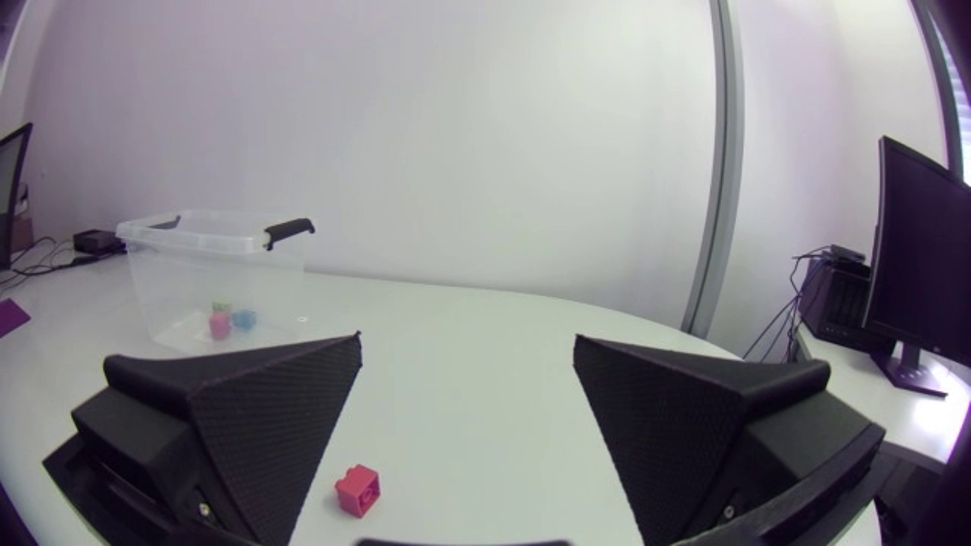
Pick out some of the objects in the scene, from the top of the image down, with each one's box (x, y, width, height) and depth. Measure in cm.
clear plastic bin: [117, 211, 197, 142], 31.0 cm
blue toy brick: [232, 309, 24, 22], 34.5 cm
pink toy brick: [209, 312, 22, 28], 33.2 cm
pink toy brick: [335, 464, 46, 53], 20.1 cm

